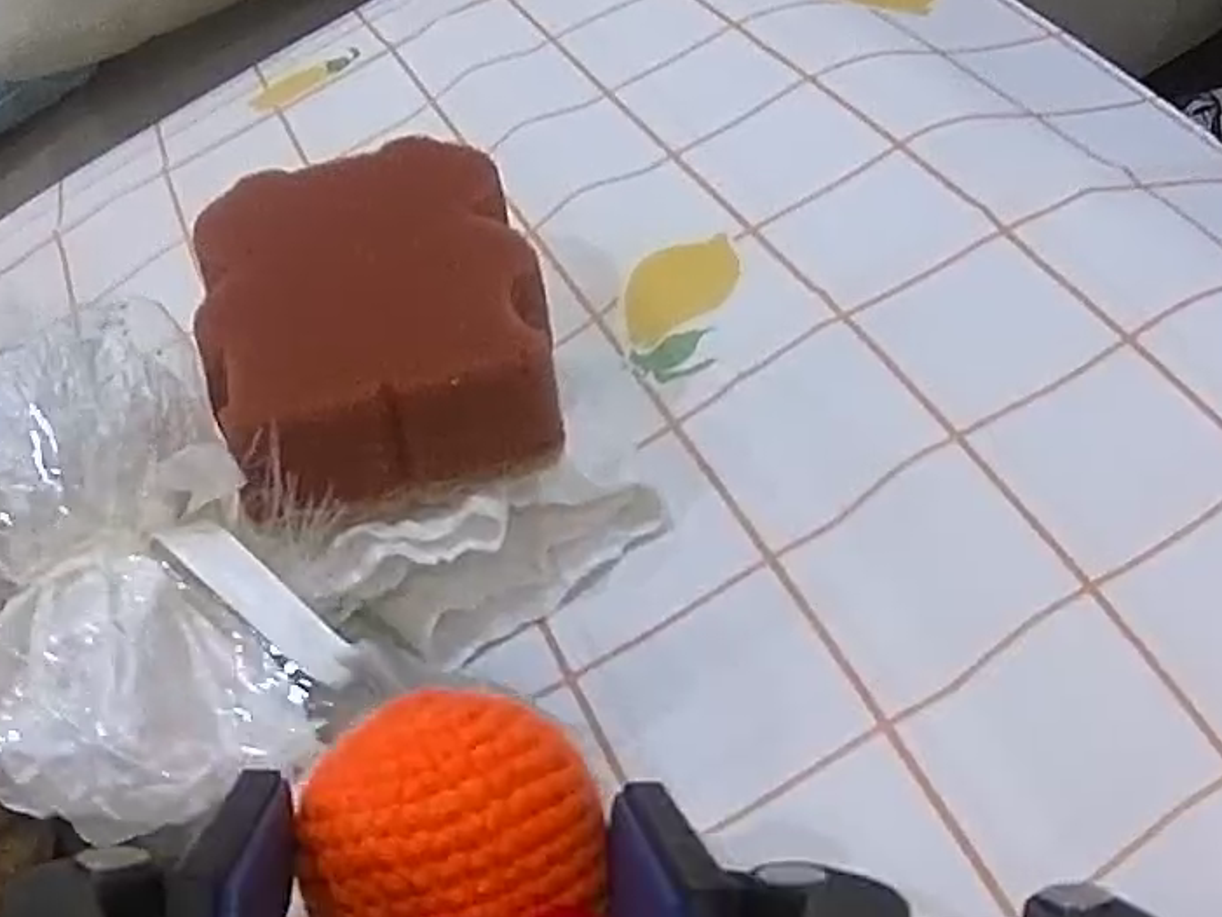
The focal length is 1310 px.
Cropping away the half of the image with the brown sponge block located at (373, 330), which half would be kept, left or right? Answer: Right.
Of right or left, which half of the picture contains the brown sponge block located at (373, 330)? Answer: Left.
